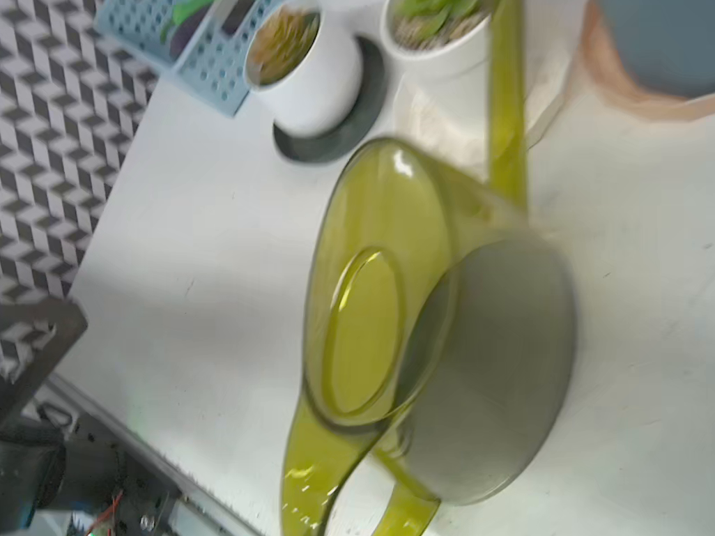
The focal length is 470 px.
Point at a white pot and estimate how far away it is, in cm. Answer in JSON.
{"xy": [306, 100], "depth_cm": 39.1}
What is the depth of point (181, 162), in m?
0.526
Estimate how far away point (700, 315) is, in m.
0.237
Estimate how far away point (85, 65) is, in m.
0.614
